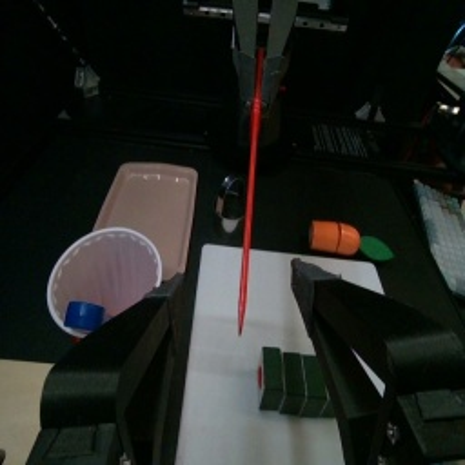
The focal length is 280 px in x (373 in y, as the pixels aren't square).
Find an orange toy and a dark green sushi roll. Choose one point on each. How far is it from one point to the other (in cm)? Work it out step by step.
Orange toy: pixel (333, 237), depth: about 48.6 cm
Dark green sushi roll: pixel (296, 378), depth: about 31.5 cm
Gap across the image: about 15.8 cm
Depth gap = 48.6 - 31.5 = 17.1 cm
Straight-line distance = sqrt(gap across the image^2 + depth gap^2) = sqrt(15.8^2 + 17.1^2) = 23.3 cm
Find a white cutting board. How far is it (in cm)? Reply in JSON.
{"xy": [218, 291], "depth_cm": 42.9}
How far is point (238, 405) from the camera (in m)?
0.337
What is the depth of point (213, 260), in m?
0.464
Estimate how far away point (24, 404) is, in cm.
19.4
